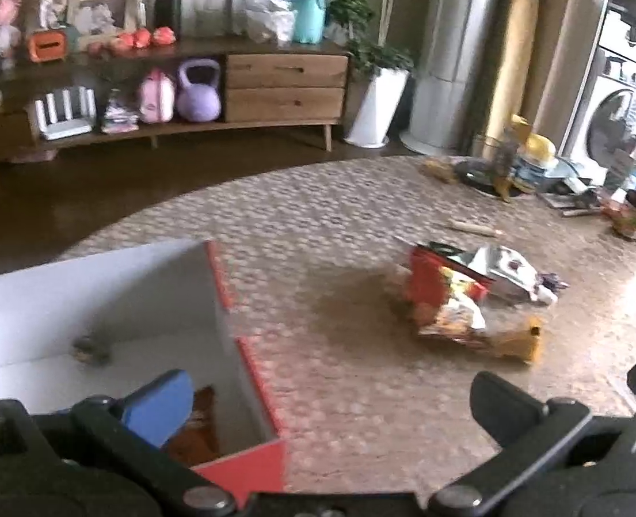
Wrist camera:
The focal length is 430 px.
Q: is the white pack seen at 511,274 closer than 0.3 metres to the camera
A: no
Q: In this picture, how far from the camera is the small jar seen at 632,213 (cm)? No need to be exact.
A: 65
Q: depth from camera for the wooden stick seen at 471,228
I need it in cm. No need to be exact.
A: 62
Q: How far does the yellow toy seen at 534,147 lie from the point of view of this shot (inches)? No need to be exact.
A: 27
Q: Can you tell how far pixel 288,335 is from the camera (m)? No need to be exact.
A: 0.44
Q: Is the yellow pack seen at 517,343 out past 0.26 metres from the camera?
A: yes
